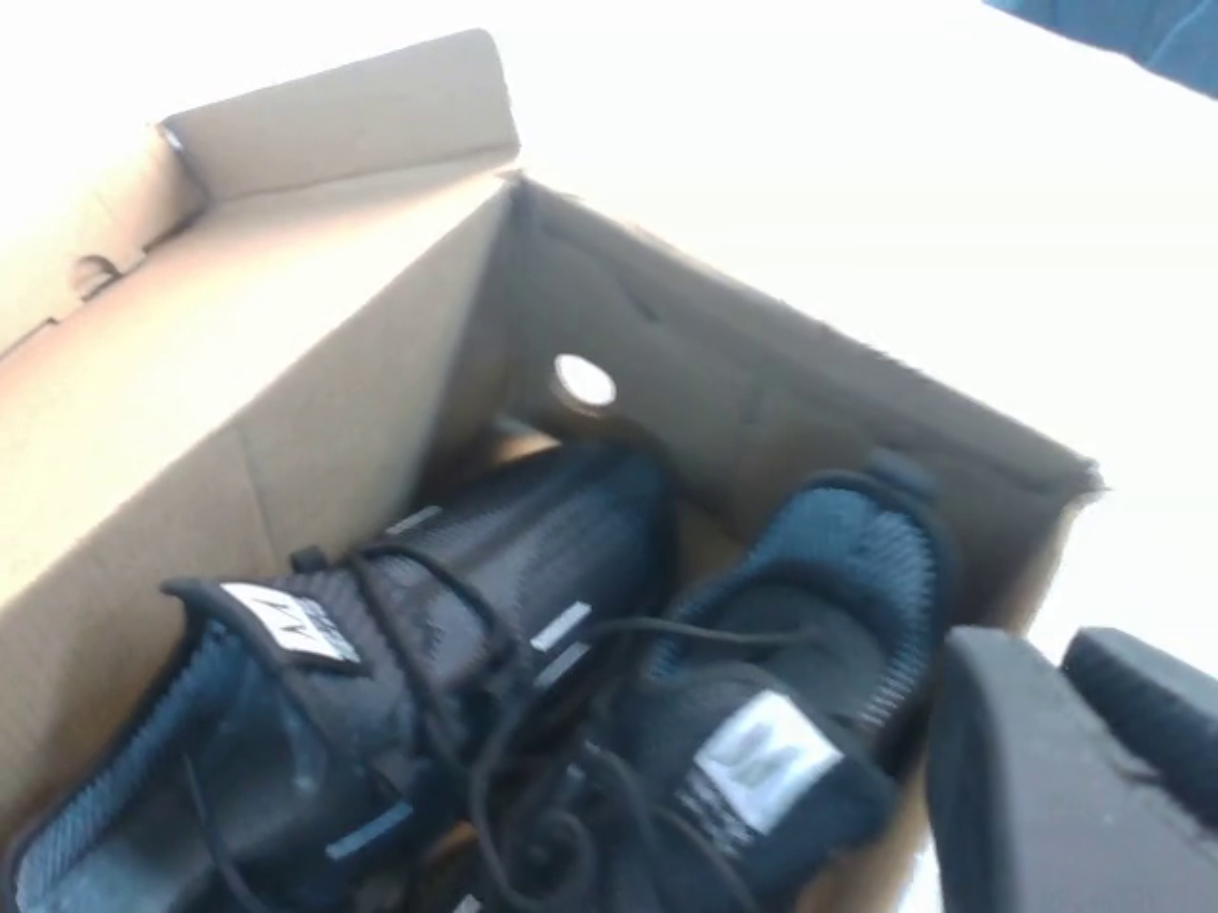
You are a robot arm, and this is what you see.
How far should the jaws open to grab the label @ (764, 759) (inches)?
1.0
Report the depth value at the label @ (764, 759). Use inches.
11.5
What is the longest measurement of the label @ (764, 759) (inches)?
1.5
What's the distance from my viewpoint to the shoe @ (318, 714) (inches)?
11.5
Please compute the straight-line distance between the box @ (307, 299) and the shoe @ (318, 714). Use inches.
5.6
